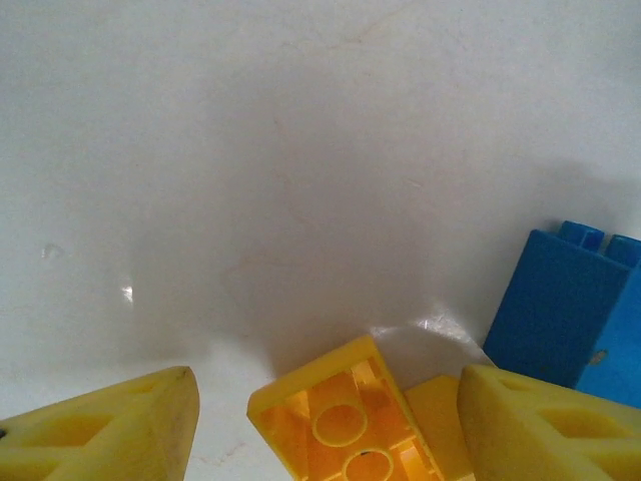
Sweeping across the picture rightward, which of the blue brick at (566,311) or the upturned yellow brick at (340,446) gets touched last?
the blue brick
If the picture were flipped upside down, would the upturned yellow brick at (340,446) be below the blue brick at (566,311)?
no
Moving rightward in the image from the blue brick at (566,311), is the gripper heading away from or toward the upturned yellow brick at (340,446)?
away from
